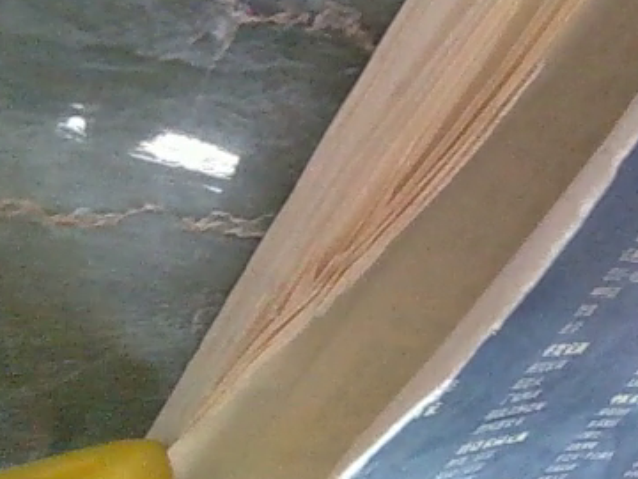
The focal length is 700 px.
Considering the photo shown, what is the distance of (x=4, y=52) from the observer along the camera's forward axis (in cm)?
6.6

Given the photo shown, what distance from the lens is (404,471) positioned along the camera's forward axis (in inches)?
4.03

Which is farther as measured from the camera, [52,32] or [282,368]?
[282,368]

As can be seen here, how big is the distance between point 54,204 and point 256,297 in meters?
0.026

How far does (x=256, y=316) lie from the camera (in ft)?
0.296

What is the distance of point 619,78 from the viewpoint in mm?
71

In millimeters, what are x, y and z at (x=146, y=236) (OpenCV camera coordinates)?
(-19, 0, 83)

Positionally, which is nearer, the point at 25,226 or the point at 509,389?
the point at 25,226

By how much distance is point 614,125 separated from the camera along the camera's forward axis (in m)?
0.073

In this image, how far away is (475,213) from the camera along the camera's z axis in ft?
0.260

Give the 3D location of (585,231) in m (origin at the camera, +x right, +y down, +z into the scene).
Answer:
(0.033, -0.001, 0.082)

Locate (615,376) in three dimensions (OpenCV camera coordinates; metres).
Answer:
(0.048, 0.022, 0.109)

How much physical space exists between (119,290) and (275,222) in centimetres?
2.0

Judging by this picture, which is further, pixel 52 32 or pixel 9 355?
pixel 9 355

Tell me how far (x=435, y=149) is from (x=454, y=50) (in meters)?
0.011

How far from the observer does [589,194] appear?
3.01 inches

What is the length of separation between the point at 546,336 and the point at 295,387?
3.5cm

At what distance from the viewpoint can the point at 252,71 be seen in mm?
73

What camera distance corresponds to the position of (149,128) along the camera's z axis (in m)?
0.074

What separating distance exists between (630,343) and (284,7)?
7.4 cm

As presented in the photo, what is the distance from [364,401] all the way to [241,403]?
0.017 meters
